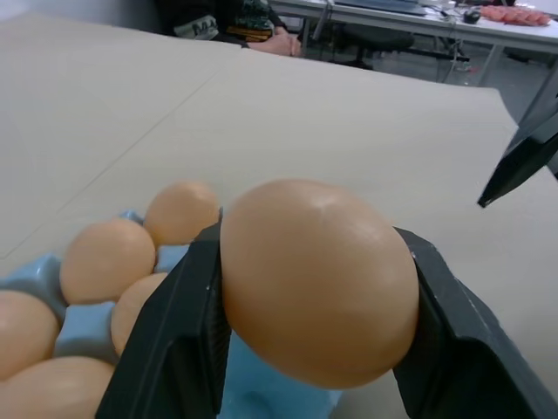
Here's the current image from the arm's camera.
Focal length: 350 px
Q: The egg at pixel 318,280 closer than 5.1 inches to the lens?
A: Yep
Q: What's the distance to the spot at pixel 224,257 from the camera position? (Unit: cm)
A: Approx. 7.3 centimetres
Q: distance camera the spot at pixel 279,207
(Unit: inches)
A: Approx. 2.8 inches
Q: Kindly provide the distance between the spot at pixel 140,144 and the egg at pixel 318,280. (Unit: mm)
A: Approx. 301 millimetres
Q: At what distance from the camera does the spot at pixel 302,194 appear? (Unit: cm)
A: Approx. 7.3 centimetres
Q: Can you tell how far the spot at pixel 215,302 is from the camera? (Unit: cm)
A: Approx. 6.6 centimetres
